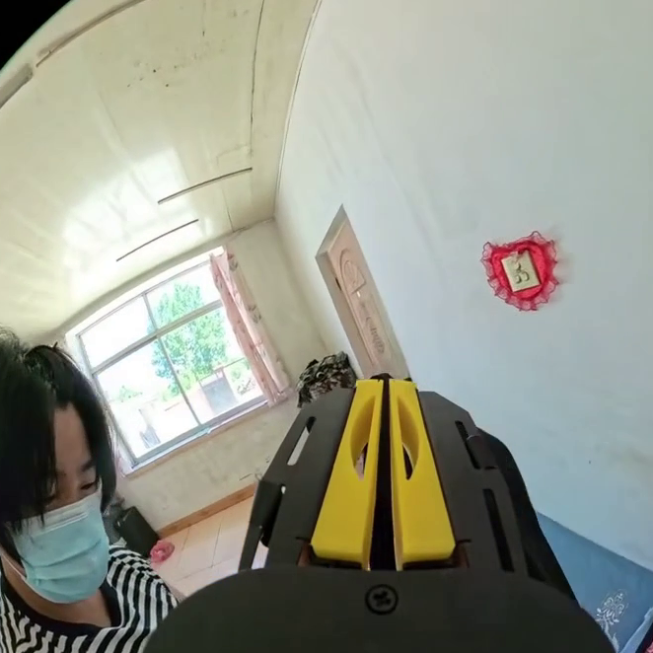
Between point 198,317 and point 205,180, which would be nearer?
point 205,180

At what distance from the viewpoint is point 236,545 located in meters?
2.477

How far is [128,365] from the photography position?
368.3 cm

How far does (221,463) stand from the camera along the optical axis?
11.831ft

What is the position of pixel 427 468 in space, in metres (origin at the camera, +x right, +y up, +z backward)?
(0.028, -0.039, -0.067)

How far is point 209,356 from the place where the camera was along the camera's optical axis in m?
3.919

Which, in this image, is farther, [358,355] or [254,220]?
[254,220]

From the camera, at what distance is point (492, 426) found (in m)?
1.053

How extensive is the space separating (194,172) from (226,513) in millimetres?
4267

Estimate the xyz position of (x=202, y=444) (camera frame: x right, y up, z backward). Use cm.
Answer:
(-183.8, -157.7, -358.4)

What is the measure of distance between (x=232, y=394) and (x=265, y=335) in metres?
0.987

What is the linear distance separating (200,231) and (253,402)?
2502mm

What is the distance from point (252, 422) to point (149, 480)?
6.238ft

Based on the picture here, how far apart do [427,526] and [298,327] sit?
4025mm

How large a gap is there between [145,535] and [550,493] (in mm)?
4911

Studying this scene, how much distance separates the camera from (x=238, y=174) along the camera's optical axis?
116.73 inches

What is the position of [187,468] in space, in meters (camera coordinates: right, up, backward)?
(-2.119, -1.920, -3.496)

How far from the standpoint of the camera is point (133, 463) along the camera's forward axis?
3.458m

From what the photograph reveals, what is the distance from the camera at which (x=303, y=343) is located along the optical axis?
159.28 inches

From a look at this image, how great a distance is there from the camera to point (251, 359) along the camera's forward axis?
3833 mm

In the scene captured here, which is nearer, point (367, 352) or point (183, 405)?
point (367, 352)
